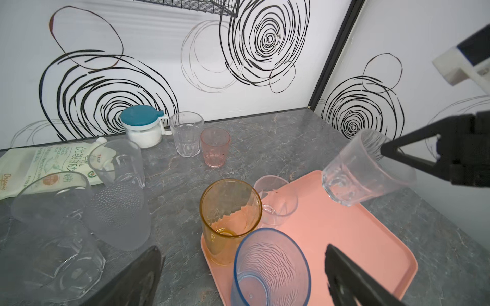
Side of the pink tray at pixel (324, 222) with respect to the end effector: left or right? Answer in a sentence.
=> In the photo, the pink tray at pixel (324, 222) is found to the right of the gripper.
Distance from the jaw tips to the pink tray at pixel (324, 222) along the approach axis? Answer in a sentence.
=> The approach depth from the fingertips to the pink tray at pixel (324, 222) is about 222 millimeters.
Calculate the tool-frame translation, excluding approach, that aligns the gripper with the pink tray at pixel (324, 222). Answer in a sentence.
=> To line the gripper up with the pink tray at pixel (324, 222) in its own frame, it should move 187 millimeters right and 214 millimeters down.
